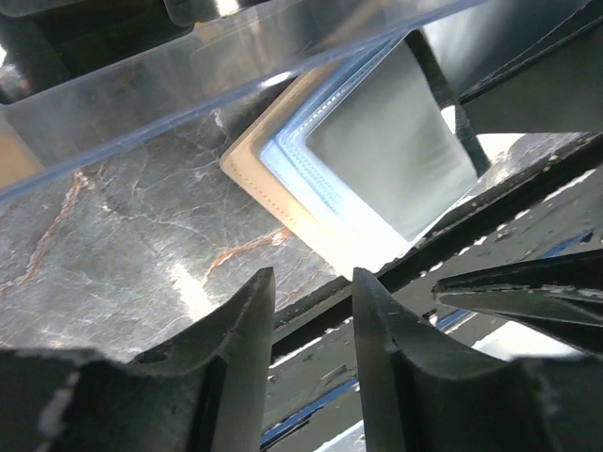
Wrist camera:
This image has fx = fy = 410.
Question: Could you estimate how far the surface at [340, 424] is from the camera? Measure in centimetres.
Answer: 28.8

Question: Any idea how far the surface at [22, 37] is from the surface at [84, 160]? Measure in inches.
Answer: 1.4

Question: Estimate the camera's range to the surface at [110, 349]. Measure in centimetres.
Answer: 17.5

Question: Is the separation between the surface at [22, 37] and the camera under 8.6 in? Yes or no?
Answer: Yes.

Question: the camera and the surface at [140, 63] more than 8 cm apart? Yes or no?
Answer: Yes.

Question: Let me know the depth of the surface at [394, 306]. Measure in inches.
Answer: 4.2

